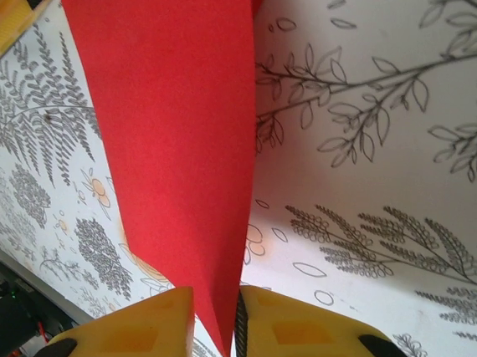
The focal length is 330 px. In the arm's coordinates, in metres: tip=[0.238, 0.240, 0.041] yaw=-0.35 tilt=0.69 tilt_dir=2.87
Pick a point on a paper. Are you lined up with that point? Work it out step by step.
Paper: at (176, 125)
Going straight down, the gripper lands at: (271, 242)
Error right in the picture: about -0.035 m
Error up in the picture: about 0.038 m
Picture right, in the arm's axes = (cos(yaw), sin(yaw)) = (cos(-0.35), sin(-0.35)) = (0.939, -0.343)
Picture up, in the arm's axes = (-sin(yaw), cos(yaw)) = (0.343, 0.939)
Move = error right * picture right + error up * picture up = -0.035 * (0.939, -0.343) + 0.038 * (0.343, 0.939) = (-0.020, 0.048) m
Goal = tip + move = (0.238, 0.240) + (-0.020, 0.048) = (0.218, 0.288) m
Length of the move = sqrt((-0.020)^2 + 0.048^2) = 0.052 m
Lined up (within 0.02 m)? 0.052 >= 0.02, so no
